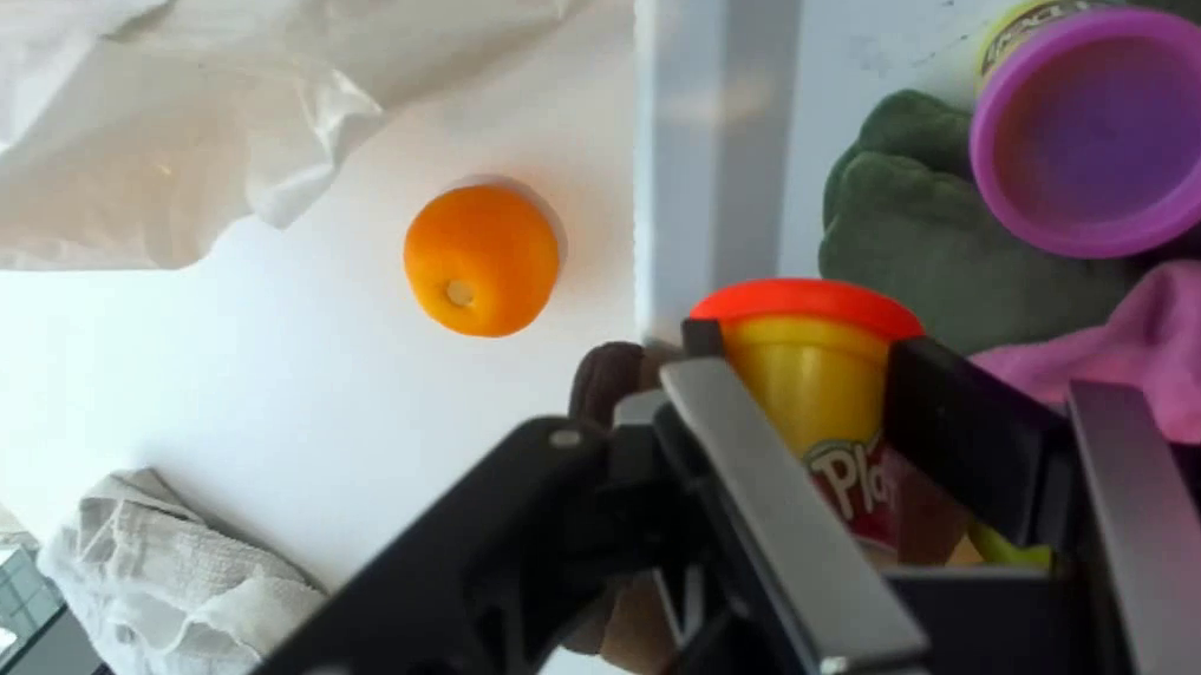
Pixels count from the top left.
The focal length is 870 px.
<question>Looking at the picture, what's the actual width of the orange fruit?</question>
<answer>76 mm</answer>
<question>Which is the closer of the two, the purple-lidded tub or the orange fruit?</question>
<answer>The purple-lidded tub</answer>
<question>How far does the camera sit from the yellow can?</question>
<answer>147 mm</answer>
